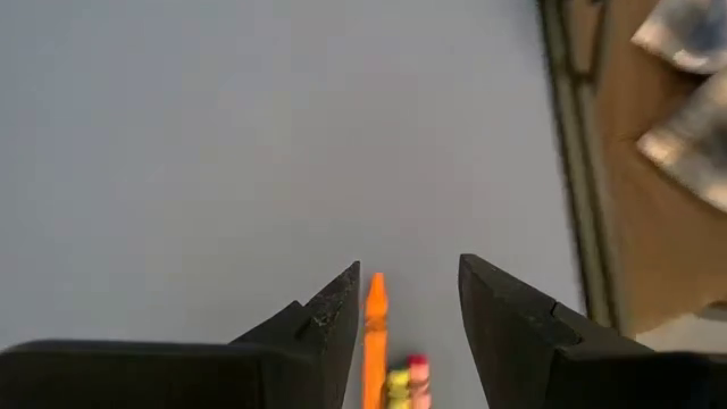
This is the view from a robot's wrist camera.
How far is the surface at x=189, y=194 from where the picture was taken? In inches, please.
The range from the camera to the surface at x=189, y=194 is 6.1 in.
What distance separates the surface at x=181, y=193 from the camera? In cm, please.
The surface at x=181, y=193 is at a depth of 15.3 cm.
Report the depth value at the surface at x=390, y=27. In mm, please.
The z-distance from the camera to the surface at x=390, y=27 is 186 mm.
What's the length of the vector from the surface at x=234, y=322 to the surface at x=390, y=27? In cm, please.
distance from the surface at x=234, y=322 to the surface at x=390, y=27 is roughly 15.8 cm
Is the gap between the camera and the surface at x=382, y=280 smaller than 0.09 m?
No.
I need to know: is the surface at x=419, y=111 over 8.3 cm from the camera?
Yes.
